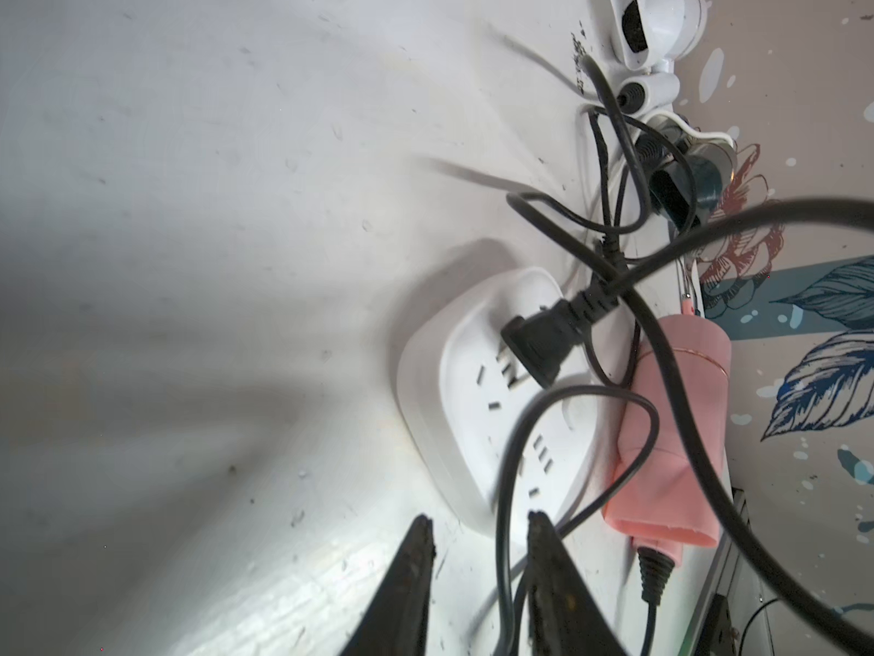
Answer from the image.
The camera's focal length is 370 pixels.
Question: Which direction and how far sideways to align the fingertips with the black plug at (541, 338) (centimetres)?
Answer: 2.3 centimetres to the right.

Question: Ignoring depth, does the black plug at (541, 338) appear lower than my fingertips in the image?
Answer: No.

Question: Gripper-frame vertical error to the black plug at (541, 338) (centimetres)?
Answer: It's 2.3 centimetres up.

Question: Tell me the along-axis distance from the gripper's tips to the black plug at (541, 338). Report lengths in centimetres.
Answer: It's 5.4 centimetres.

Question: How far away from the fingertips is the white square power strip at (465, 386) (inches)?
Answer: Something like 1.9 inches.

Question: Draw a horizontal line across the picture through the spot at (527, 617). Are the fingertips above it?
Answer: Yes.

